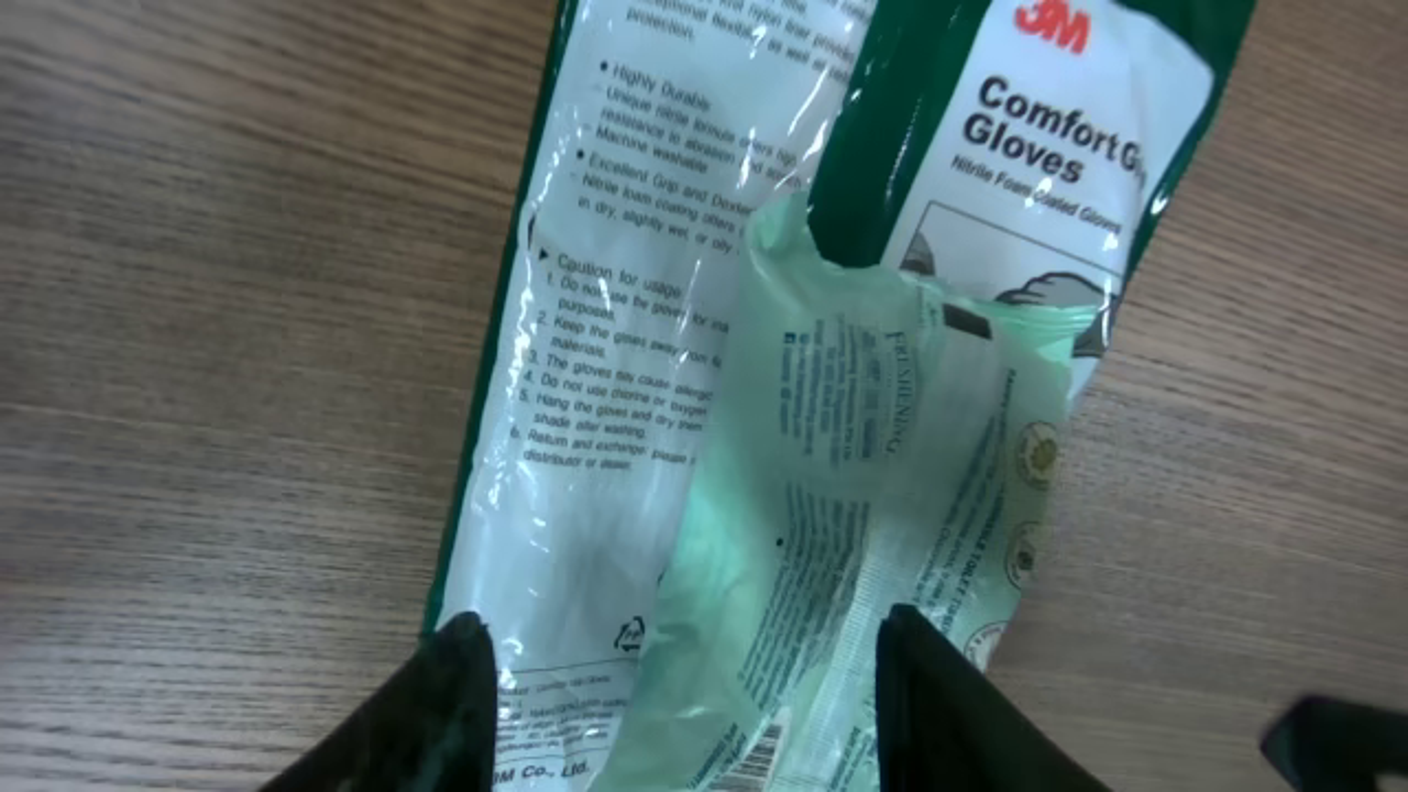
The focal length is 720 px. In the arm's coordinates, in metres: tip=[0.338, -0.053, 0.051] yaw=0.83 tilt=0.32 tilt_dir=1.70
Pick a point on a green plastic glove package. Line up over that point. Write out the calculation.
Green plastic glove package: at (876, 460)
Where the gripper would land: (650, 515)
Gap right in the image ≈ 0.032 m
Gap up in the image ≈ 0.020 m
Image right, in the arm's axes = (cos(yaw), sin(yaw)) = (cos(0.83), sin(0.83)) = (0.675, 0.738)
Image up, in the arm's axes = (-sin(yaw), cos(yaw)) = (-0.738, 0.675)
Move = gap right * image right + gap up * image up = 0.032 * (0.675, 0.738) + 0.020 * (-0.738, 0.675) = (0.007, 0.037) m
Target = tip + move = (0.338, -0.053) + (0.007, 0.037) = (0.345, -0.016) m
Length of the move = sqrt(0.007^2 + 0.037^2) = 0.038 m
Already lined up (within 0.02 m)? 0.038 >= 0.02, so no
